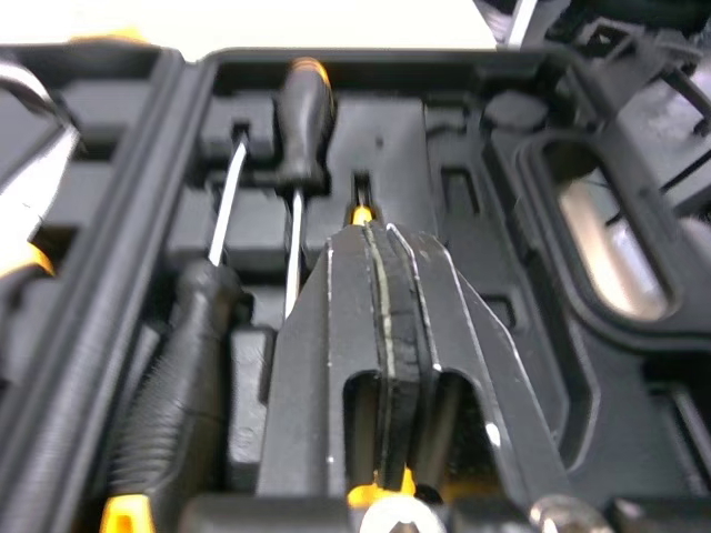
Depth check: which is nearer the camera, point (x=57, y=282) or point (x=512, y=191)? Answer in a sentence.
Point (x=57, y=282) is closer.

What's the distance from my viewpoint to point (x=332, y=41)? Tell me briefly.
Roughly 353 mm from the viewpoint.

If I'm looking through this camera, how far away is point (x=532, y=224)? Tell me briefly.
Depth: 155 mm.

